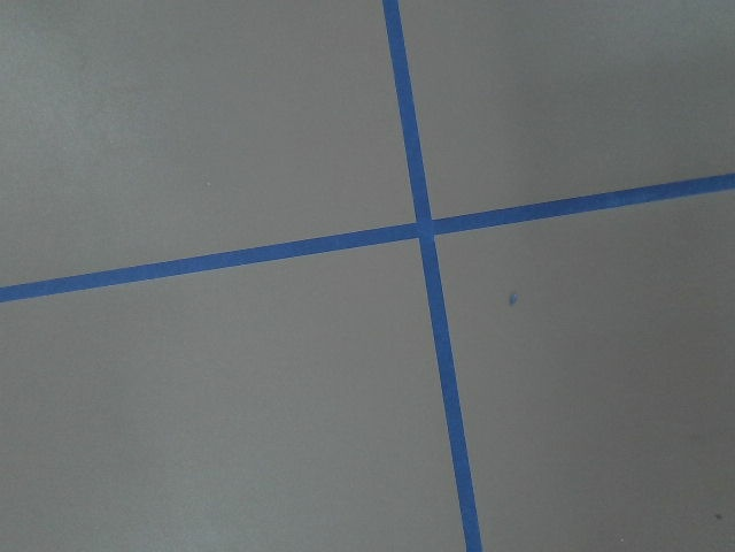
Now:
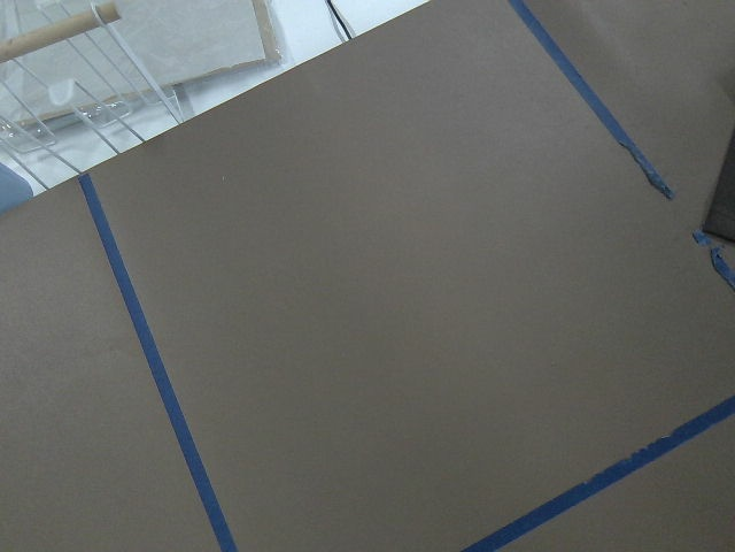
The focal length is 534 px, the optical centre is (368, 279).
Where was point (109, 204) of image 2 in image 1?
out of view
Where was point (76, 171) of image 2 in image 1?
out of view
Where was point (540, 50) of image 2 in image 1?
out of view
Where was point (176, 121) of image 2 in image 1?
out of view
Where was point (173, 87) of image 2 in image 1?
out of view
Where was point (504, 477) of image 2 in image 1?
[711, 138]
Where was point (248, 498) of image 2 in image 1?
[435, 75]
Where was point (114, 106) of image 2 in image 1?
out of view
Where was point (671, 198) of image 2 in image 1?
out of view
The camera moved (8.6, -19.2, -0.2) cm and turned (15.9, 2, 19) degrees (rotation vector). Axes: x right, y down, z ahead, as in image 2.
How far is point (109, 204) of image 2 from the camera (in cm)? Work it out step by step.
Same point in image 1: out of view, so can't triangulate
Estimated depth ≈ 44.9 cm
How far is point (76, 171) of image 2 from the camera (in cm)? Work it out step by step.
Same point in image 1: out of view, so can't triangulate
Estimated depth ≈ 51.5 cm
